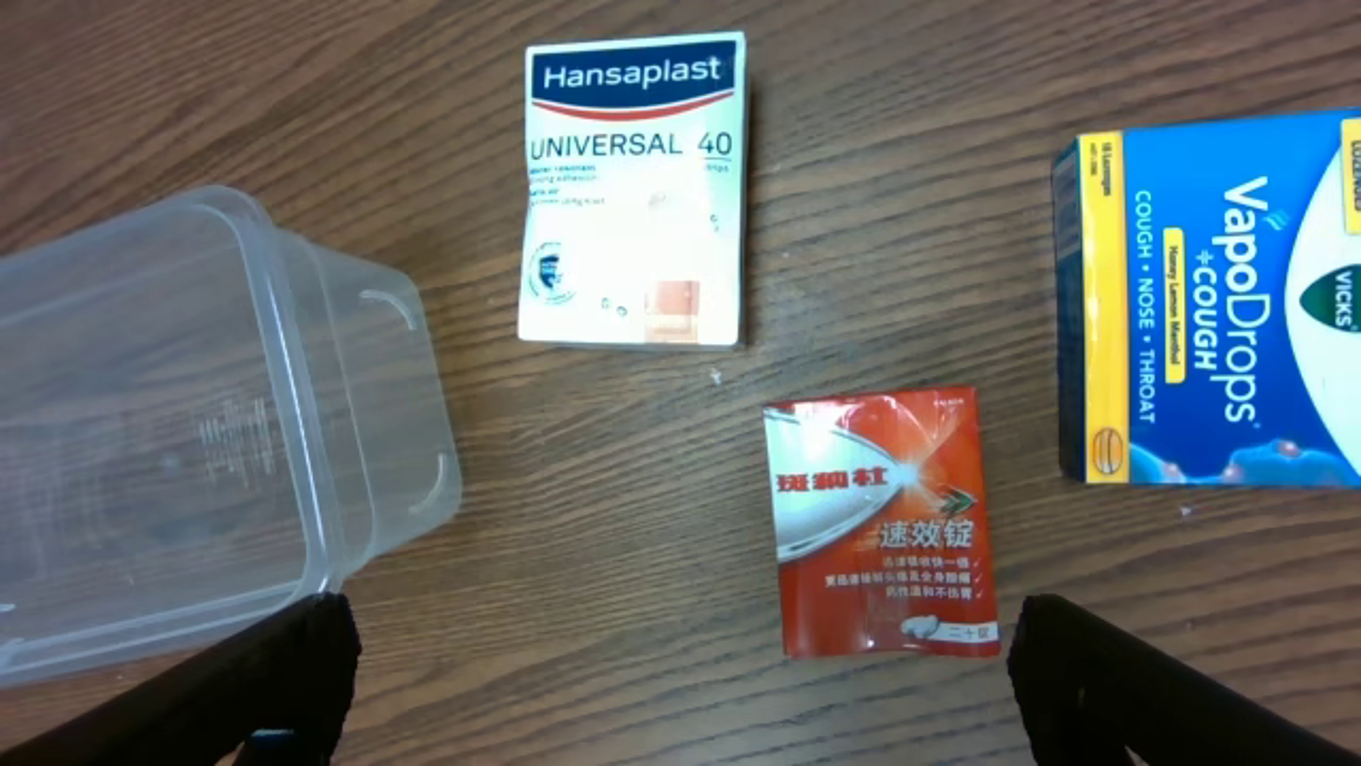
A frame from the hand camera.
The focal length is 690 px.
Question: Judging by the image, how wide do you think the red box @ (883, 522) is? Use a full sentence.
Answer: A gripper closing on the red box @ (883, 522) needs an opening of about 6.8 centimetres.

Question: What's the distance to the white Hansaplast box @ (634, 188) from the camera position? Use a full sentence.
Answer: From where the picture was taken, the white Hansaplast box @ (634, 188) is about 23.6 centimetres away.

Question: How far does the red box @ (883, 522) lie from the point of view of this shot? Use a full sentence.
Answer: The red box @ (883, 522) sits 22.8 centimetres from the camera.

